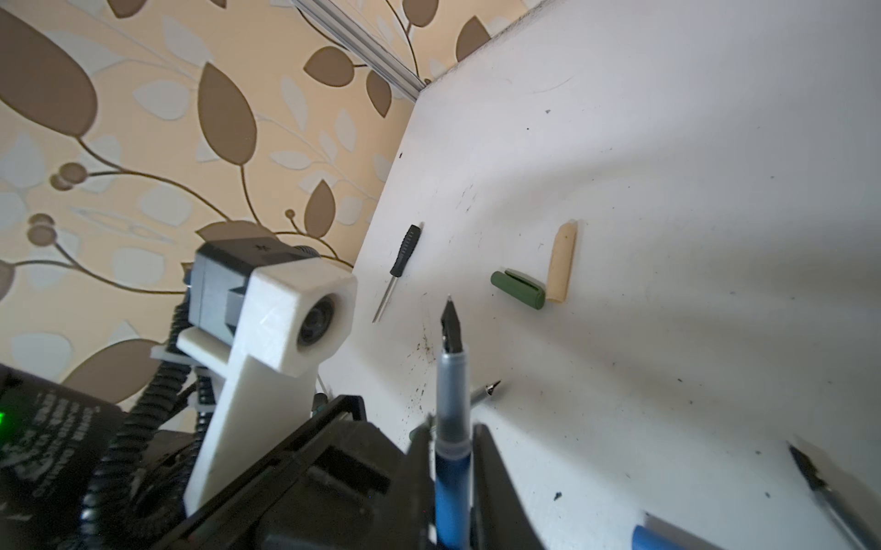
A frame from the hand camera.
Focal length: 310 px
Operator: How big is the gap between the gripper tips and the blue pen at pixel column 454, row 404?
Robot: 0.014 m.
